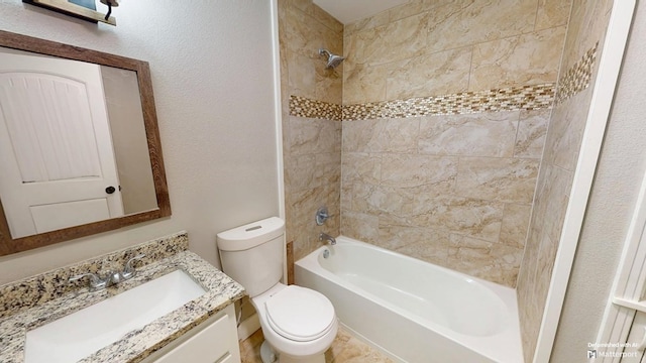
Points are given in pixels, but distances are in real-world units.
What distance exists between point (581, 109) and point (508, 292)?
1277mm

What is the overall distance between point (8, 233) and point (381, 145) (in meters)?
2.00

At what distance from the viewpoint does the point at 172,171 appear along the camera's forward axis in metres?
1.11

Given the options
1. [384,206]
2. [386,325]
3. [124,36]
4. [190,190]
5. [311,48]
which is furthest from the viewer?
[384,206]

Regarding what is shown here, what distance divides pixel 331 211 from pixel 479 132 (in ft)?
4.30

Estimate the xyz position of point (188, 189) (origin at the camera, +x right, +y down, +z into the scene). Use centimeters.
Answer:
(-71, 4, 118)

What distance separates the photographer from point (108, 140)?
93cm

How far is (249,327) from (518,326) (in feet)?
5.53

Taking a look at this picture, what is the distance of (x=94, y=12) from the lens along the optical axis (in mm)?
816

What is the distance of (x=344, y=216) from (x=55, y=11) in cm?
209

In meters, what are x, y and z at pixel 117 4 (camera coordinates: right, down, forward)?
(-0.74, -0.63, 0.80)

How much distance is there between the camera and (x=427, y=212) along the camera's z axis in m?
1.78

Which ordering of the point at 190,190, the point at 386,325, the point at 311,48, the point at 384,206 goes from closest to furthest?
the point at 190,190 → the point at 386,325 → the point at 311,48 → the point at 384,206

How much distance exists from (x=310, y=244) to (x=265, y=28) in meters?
1.63

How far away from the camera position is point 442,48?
154 centimetres

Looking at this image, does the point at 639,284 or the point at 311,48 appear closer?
the point at 639,284

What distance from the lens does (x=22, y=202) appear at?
30.6 inches

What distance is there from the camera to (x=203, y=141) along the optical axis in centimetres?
121

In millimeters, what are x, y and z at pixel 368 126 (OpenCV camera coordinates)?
(399, -477, 1945)

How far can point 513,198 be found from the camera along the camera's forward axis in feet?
4.77

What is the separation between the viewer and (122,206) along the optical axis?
3.23 ft

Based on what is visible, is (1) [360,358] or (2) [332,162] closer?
(1) [360,358]

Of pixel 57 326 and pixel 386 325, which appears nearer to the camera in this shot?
pixel 57 326
